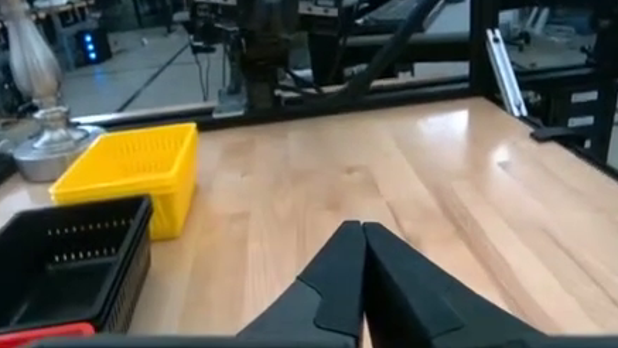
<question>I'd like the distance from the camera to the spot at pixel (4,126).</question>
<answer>149.2 in</answer>
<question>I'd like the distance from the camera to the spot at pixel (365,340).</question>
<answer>11.9 in</answer>
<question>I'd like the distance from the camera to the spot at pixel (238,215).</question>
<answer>19.1 in</answer>
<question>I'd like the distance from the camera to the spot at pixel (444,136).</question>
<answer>24.3 in</answer>
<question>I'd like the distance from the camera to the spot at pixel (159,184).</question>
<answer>16.1 in</answer>
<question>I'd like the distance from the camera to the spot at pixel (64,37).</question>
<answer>204.7 in</answer>
